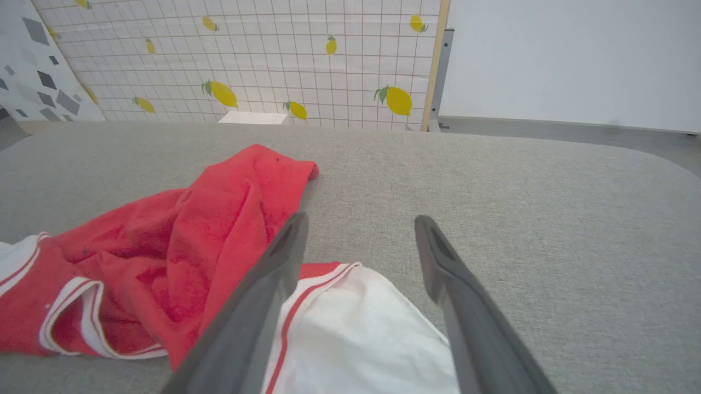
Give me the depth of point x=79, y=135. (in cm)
Approximately 40.8 centimeters.
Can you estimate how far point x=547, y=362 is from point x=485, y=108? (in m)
It comes to 1.015 meters.
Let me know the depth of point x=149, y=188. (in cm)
Maybe 28.9 centimeters.
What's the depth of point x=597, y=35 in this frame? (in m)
Roughly 0.797 meters.
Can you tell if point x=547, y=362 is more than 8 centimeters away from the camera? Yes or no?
Yes
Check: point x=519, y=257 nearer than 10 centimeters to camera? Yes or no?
No
